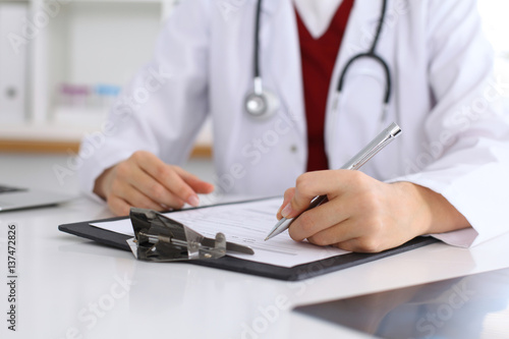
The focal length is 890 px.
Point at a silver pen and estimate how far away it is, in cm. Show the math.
Position in the image: (349, 166)
Edges: (265, 239), (398, 126)
Span in pixels = √((398 - 265)² + (239 - 126)²) = 175 px
Real span ≈ 13.2 cm
Depth = focal length · real span / span in pixels = 890 · 13.2 / 175 = 67.1 cm
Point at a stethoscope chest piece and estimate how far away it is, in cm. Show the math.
Position in the image: (262, 105)
Edges: (244, 105), (278, 104)
Span in pixels = √((278 - 244)² + (105 - 104)²) = 34 px
Real span ≈ 4.1 cm
Depth = focal length · real span / span in pixels = 890 · 4.1 / 34 = 107.3 cm
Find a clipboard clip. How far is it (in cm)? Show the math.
Position in the image: (174, 239)
Edges: (132, 228), (252, 253)
Span in pixels = √((252 - 132)² + (253 - 228)²) = 123 px
Real span ≈ 9.1 cm
Depth = focal length · real span / span in pixels = 890 · 9.1 / 123 = 65.8 cm
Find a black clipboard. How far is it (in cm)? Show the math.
Position in the image: (247, 264)
Edges: (58, 227), (431, 242)
Span in pixels = √((431 - 58)² + (242 - 227)²) = 373 px
Real span ≈ 26.4 cm
Depth = focal length · real span / span in pixels = 890 · 26.4 / 373 = 63.0 cm
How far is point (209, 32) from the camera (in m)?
1.18
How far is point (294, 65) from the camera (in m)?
1.09
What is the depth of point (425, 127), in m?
1.03
